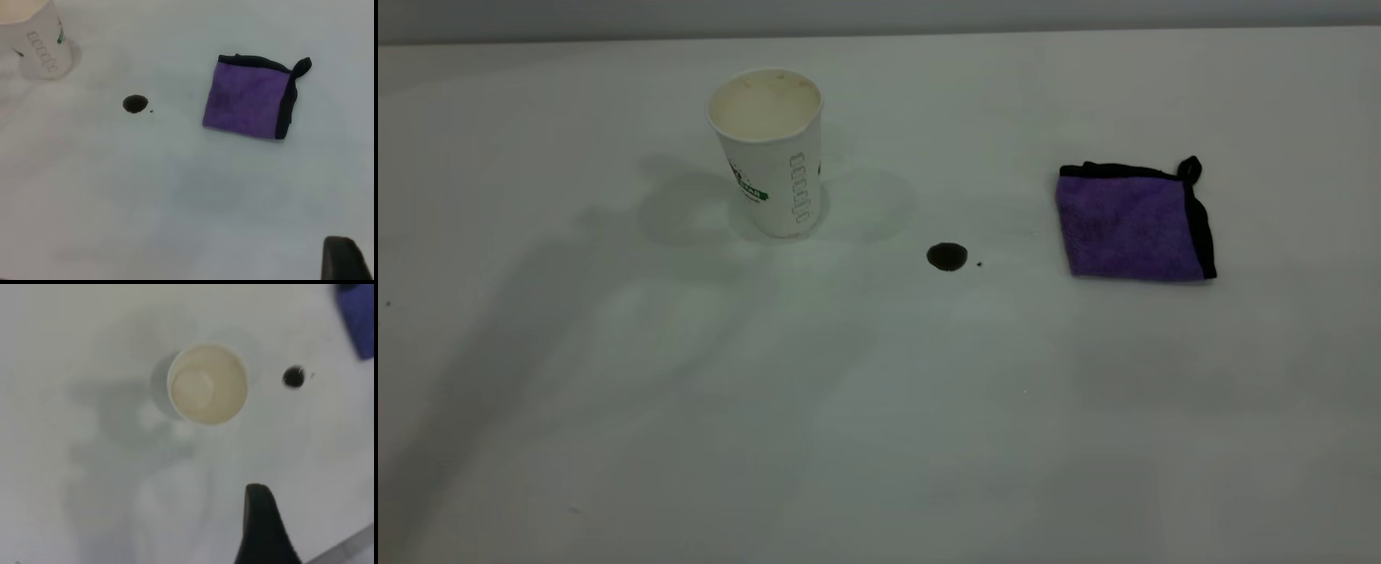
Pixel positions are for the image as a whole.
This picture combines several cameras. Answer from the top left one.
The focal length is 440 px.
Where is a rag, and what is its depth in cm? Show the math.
Location: (248, 100)
Endpoints: (212, 83), (295, 100)
Span in pixels = sqrt((295 - 212)^2 + (100 - 83)^2) = 85 px
Physical span ≈ 11.5 cm
Distance from the camera = focal length * physical span / span in pixels = 440 * 11.5 / 85 = 59.5 cm
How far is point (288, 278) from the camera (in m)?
0.465
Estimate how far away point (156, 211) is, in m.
0.513
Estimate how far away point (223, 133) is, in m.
0.567
